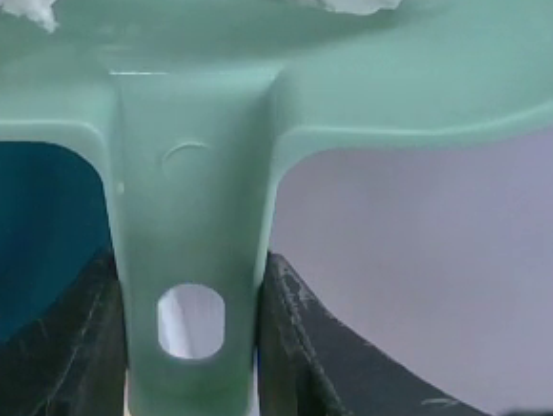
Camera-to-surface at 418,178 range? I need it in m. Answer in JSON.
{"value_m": 0.350}
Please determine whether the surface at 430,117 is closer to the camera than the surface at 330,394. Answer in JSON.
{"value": false}
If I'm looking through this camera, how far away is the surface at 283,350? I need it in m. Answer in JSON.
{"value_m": 0.101}
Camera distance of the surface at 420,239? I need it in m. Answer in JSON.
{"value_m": 0.358}
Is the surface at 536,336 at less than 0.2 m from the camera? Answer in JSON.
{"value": false}
